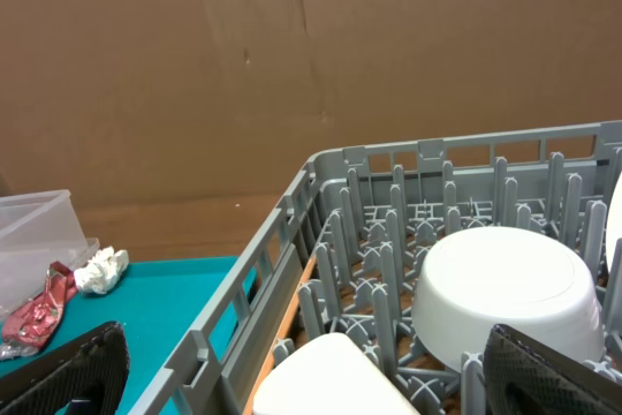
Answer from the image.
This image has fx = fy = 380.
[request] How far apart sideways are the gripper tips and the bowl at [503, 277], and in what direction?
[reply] Best guess: 4.8 inches right.
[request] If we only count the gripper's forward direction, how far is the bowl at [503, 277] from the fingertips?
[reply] I'd say 4.6 inches.
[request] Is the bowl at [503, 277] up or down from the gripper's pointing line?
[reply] The gripper should go down.
